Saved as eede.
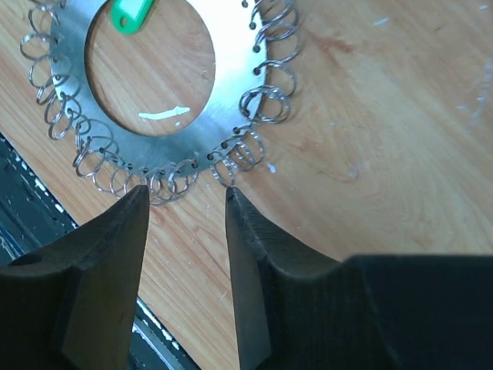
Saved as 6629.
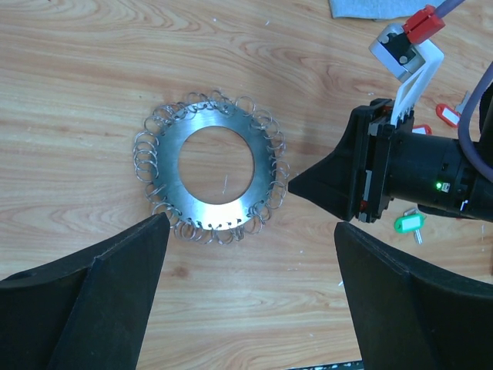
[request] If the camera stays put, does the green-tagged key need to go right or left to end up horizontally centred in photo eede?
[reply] right
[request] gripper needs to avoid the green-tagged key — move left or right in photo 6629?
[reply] left
